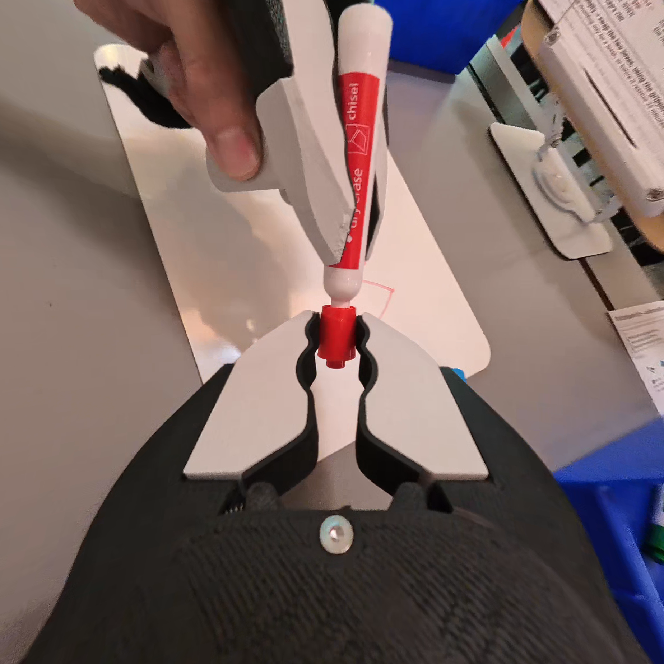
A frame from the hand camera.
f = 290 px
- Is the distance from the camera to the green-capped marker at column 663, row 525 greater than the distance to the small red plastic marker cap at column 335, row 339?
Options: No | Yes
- Yes
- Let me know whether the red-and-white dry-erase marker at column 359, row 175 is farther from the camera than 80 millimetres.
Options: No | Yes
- Yes
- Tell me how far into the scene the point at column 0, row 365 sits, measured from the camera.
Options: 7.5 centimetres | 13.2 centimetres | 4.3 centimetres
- 13.2 centimetres
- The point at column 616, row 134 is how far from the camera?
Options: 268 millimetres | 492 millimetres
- 268 millimetres
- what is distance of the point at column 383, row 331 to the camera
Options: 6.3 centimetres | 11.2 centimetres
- 11.2 centimetres
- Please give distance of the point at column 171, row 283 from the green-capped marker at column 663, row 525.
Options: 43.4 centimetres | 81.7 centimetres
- 43.4 centimetres
